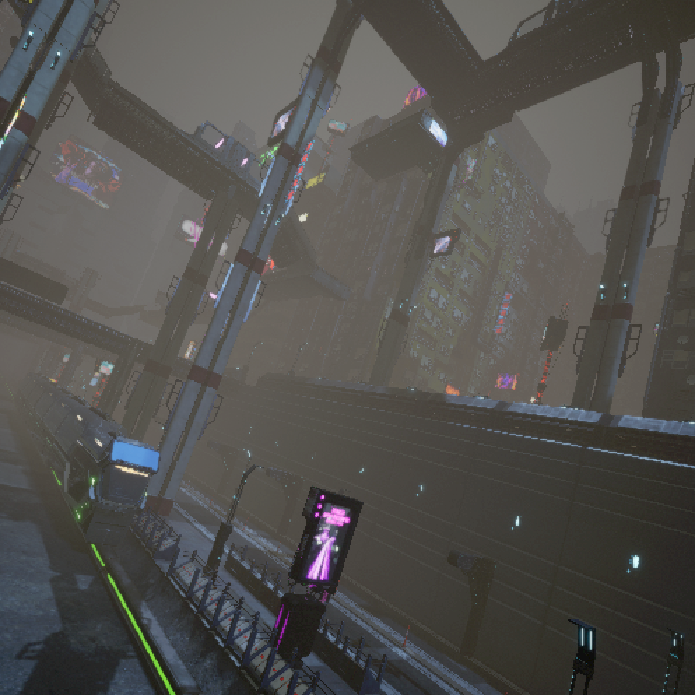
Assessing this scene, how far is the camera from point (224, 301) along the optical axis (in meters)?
31.3

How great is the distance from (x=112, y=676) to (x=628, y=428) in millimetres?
24039

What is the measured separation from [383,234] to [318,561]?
5134cm

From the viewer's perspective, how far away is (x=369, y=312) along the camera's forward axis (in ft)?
194

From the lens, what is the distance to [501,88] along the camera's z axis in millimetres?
39716

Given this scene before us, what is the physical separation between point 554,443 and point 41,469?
37.4m

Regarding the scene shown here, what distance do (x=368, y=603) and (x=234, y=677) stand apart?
13.8 metres

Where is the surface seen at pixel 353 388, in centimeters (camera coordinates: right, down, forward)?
(38, 361, 3868)

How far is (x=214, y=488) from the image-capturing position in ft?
156

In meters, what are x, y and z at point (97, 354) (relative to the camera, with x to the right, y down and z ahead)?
(-39.47, 1.21, 68.32)

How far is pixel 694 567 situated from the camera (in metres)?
18.6

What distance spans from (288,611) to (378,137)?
4889cm

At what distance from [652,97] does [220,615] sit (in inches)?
1664

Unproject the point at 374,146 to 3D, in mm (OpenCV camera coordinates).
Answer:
(2793, -22409, 51859)

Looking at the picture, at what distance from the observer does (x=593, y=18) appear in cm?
3339

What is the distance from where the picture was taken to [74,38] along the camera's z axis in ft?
83.1

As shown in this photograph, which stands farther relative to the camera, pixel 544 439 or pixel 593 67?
pixel 593 67

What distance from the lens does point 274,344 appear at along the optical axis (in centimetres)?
7559

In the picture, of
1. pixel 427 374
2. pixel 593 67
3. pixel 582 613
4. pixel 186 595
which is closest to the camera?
pixel 186 595

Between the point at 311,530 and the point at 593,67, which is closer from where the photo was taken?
the point at 311,530

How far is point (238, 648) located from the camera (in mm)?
14344

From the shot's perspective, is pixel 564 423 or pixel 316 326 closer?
pixel 564 423

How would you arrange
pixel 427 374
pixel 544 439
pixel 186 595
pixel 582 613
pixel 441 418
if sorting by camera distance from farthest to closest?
1. pixel 427 374
2. pixel 441 418
3. pixel 544 439
4. pixel 582 613
5. pixel 186 595
